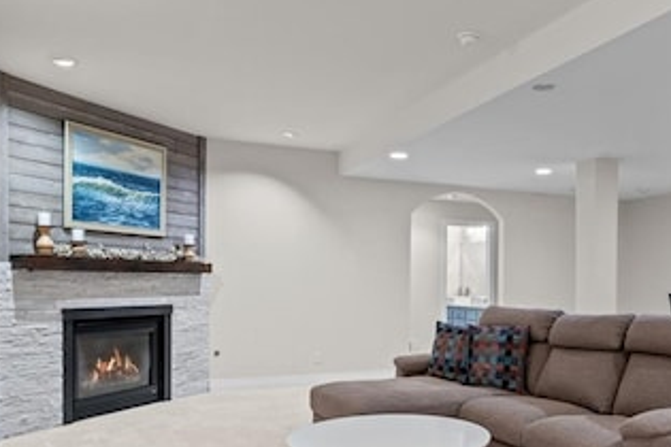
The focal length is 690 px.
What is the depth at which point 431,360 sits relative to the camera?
472 centimetres

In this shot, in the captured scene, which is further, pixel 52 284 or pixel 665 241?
pixel 665 241

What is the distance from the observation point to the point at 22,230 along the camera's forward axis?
564 cm

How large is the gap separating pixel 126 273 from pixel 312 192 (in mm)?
2208

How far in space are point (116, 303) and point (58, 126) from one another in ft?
4.83

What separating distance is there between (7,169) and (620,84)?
4.33 m

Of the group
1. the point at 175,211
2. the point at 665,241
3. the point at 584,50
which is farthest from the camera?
the point at 665,241

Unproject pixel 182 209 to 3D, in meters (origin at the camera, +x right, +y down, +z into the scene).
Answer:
(-1.41, -0.11, 7.01)

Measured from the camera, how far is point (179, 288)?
6.80 metres

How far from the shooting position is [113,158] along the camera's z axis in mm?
6335

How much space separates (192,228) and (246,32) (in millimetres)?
3111

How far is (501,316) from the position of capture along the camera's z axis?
4651 millimetres

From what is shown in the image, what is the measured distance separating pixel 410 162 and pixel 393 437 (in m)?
4.27

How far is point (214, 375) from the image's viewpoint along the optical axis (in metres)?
7.18

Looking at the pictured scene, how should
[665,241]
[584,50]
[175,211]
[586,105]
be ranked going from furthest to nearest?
[665,241] → [175,211] → [586,105] → [584,50]

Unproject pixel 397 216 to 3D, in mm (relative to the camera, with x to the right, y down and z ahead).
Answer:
(744, -79, 8096)

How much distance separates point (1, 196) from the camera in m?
5.48

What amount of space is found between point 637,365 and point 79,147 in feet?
15.2

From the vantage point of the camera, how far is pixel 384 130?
6.43 metres

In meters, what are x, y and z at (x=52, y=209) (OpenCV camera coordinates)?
(-2.13, -0.08, 5.88)

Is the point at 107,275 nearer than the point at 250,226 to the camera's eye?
Yes

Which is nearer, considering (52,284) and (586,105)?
(586,105)

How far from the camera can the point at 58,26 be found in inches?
175
